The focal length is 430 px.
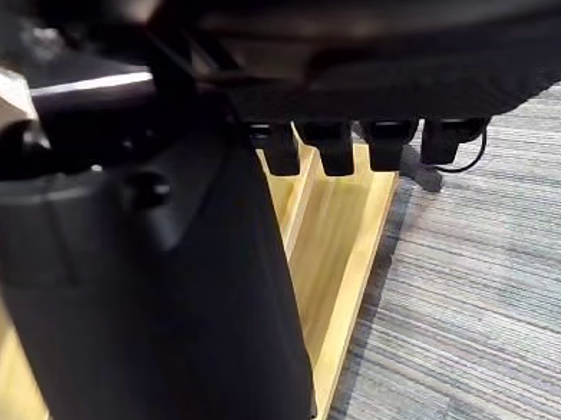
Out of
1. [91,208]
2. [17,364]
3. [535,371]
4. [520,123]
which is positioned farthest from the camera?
[520,123]

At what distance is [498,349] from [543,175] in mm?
233

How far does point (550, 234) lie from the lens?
0.506m

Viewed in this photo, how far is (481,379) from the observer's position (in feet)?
1.694

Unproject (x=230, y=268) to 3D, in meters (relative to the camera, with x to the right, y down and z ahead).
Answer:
(-0.006, 0.008, 0.055)

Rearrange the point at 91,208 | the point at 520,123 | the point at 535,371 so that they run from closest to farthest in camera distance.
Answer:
the point at 91,208
the point at 535,371
the point at 520,123

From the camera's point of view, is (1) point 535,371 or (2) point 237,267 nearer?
(2) point 237,267

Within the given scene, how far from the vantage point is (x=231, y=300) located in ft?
0.179

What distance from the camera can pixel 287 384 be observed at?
2.43 inches

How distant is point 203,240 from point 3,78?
286 mm

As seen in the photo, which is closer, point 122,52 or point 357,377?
point 122,52

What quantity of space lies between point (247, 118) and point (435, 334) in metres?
0.573

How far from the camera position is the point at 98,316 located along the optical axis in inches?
1.84

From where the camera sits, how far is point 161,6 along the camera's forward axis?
0.048 meters

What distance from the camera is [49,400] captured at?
5.1 cm

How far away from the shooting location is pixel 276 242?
0.068 metres

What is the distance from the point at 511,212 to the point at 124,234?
58.9 centimetres

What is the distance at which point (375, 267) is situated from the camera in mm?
646

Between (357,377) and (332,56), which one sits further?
(357,377)

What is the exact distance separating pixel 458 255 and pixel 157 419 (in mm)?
583

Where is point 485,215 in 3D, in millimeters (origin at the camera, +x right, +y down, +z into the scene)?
(280, 8, 561)

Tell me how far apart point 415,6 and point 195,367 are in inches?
1.84

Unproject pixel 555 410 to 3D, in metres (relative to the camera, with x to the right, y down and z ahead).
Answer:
(0.323, 0.238, 0.460)
